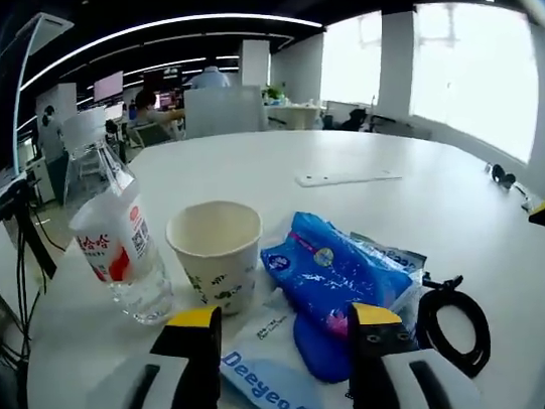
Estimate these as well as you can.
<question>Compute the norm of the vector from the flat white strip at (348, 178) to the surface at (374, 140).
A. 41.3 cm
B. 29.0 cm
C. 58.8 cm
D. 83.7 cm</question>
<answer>C</answer>
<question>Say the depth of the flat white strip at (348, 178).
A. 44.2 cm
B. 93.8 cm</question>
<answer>A</answer>
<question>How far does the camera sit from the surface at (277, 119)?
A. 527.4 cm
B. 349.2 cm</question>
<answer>A</answer>
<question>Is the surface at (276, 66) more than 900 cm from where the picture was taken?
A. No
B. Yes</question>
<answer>A</answer>
